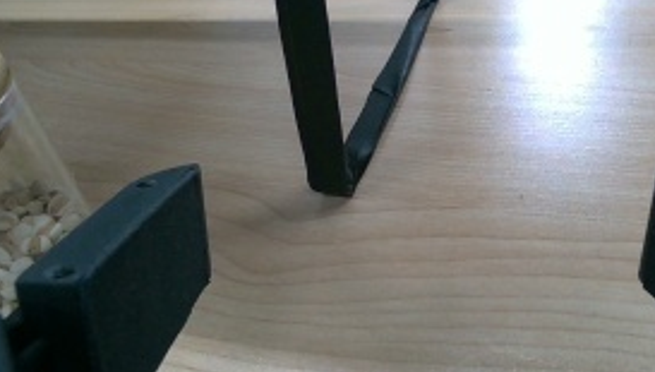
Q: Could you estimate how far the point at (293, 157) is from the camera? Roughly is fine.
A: 9 inches
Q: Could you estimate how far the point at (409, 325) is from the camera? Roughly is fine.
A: 6 inches
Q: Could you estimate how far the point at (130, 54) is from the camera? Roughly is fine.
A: 13 inches
